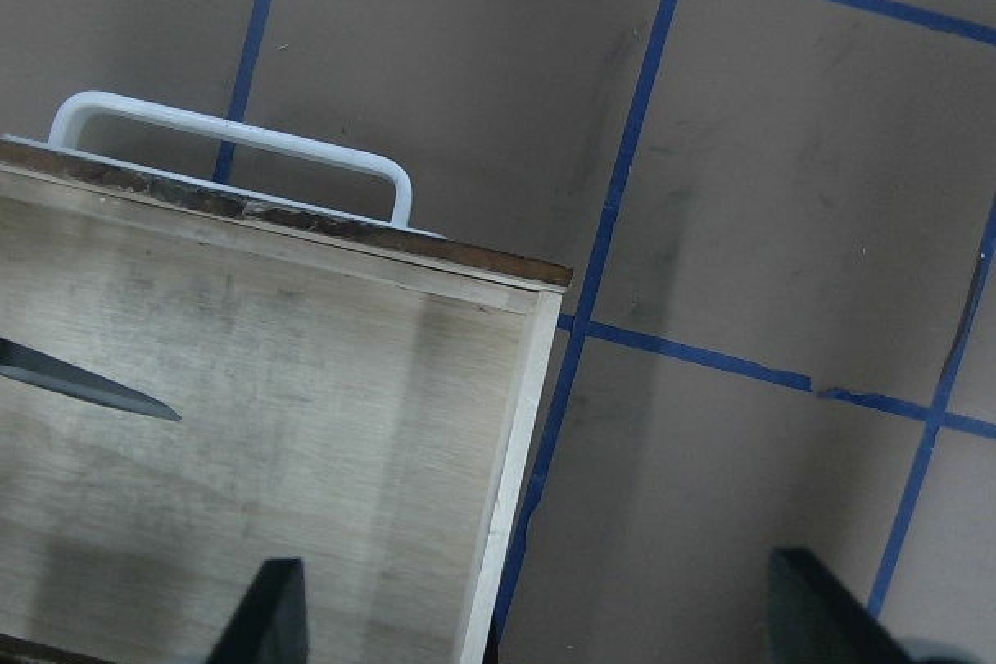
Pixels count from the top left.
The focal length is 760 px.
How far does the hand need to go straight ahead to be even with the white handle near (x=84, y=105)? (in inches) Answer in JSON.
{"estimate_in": 8.1}
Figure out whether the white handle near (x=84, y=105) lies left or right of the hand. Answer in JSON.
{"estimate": "left"}
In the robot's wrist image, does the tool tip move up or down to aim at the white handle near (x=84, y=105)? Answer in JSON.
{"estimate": "up"}
